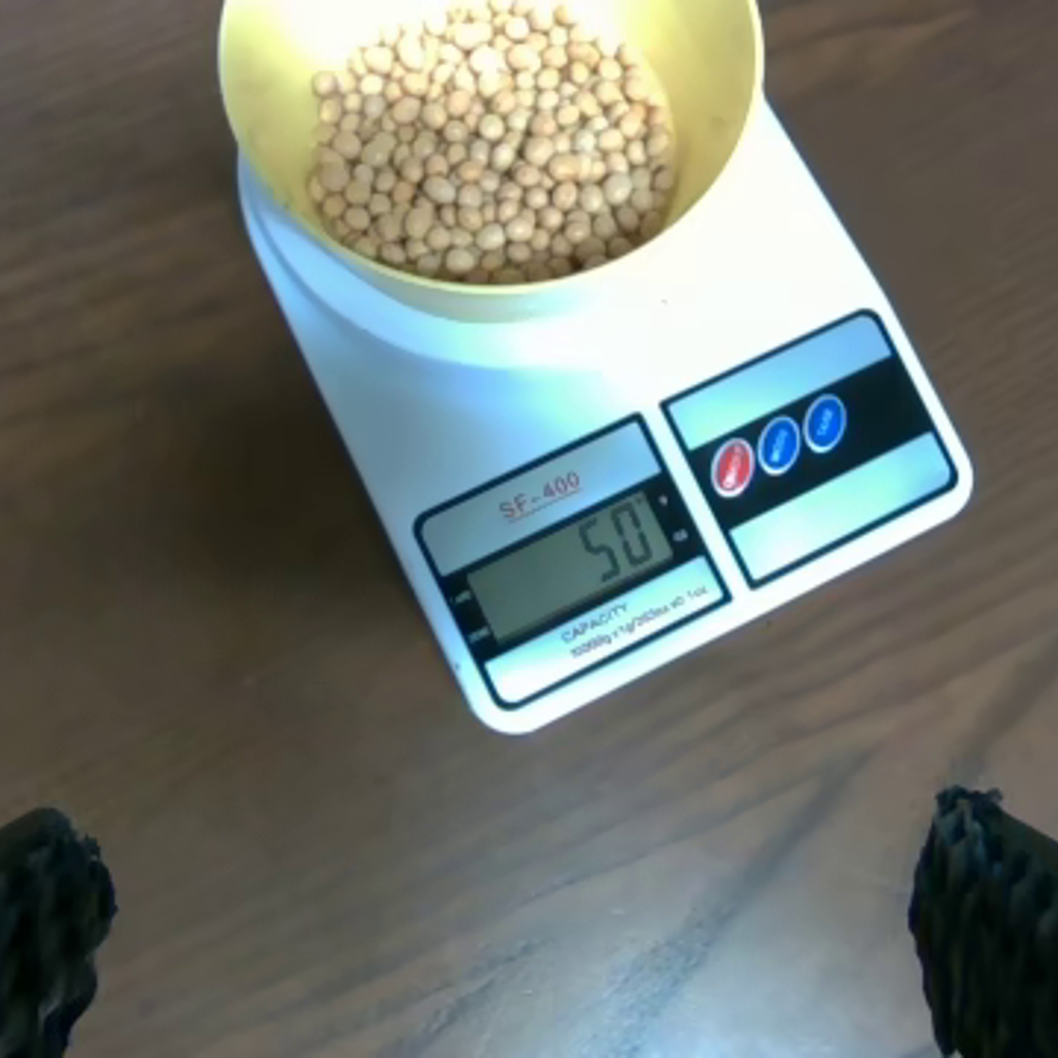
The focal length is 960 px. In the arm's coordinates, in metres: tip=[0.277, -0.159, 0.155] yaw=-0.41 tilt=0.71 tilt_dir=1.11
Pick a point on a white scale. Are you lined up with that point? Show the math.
White scale: at (636, 483)
Going straight down, the gripper lands at: (486, 814)
Offset right in the image ≈ 0.038 m
Offset up in the image ≈ 0.085 m
Image right, in the arm's axes = (cos(yaw), sin(yaw)) = (cos(-0.41), sin(-0.41)) = (0.917, -0.399)
Image up, in the arm's axes = (-sin(yaw), cos(yaw)) = (0.399, 0.917)
Move = offset right * image right + offset up * image up = 0.038 * (0.917, -0.399) + 0.085 * (0.399, 0.917) = (0.069, 0.063) m
New position = tip + move = (0.277, -0.159) + (0.069, 0.063) = (0.346, -0.096) m
Length of the move = sqrt(0.069^2 + 0.063^2) = 0.093 m
Lined up (within 0.02 m)? 0.093 >= 0.02, so no
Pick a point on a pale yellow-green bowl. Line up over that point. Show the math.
Pale yellow-green bowl: at (263, 54)
Going straight down, the gripper lands at: (486, 814)
Offset right in the image ≈ -0.054 m
Offset up in the image ≈ 0.167 m
Image right, in the arm's axes = (cos(yaw), sin(yaw)) = (cos(-0.41), sin(-0.41)) = (0.917, -0.399)
Image up, in the arm's axes = (-sin(yaw), cos(yaw)) = (0.399, 0.917)
Move = offset right * image right + offset up * image up = -0.054 * (0.917, -0.399) + 0.167 * (0.399, 0.917) = (0.017, 0.175) m
New position = tip + move = (0.277, -0.159) + (0.017, 0.175) = (0.294, 0.016) m
Length of the move = sqrt(0.017^2 + 0.175^2) = 0.176 m
Lined up before moving (within 0.02 m)? 0.176 >= 0.02, so no
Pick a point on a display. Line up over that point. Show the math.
Display: at (603, 548)
Going straight down, the gripper lands at: (486, 814)
Offset right in the image ≈ 0.030 m
Offset up in the image ≈ 0.067 m
Image right, in the arm's axes = (cos(yaw), sin(yaw)) = (cos(-0.41), sin(-0.41)) = (0.917, -0.399)
Image up, in the arm's axes = (-sin(yaw), cos(yaw)) = (0.399, 0.917)
Move = offset right * image right + offset up * image up = 0.030 * (0.917, -0.399) + 0.067 * (0.399, 0.917) = (0.054, 0.049) m
New position = tip + move = (0.277, -0.159) + (0.054, 0.049) = (0.331, -0.110) m
Length of the move = sqrt(0.054^2 + 0.049^2) = 0.073 m
Lined up before moving (within 0.02 m)? 0.073 >= 0.02, so no
